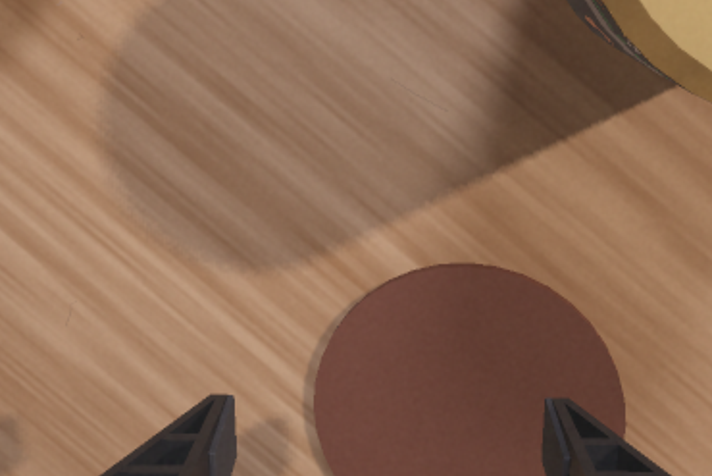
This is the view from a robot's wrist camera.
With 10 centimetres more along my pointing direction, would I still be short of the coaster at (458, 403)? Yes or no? no
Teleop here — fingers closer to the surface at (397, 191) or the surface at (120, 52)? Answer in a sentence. The surface at (397, 191) is the closer one.
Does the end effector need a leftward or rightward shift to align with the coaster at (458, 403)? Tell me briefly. Right, I think.
